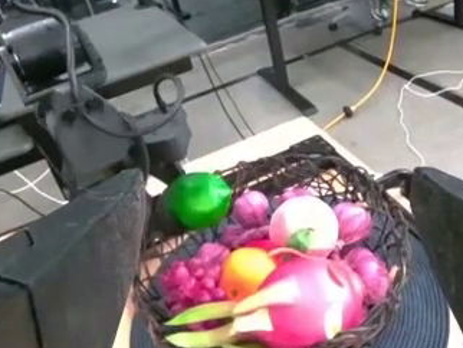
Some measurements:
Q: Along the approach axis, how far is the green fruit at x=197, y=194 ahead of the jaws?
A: ~36.8 cm.
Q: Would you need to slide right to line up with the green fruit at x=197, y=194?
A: No.
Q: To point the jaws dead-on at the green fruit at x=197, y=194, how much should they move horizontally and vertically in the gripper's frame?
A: Left: 6.0 cm / down: 22.7 cm.
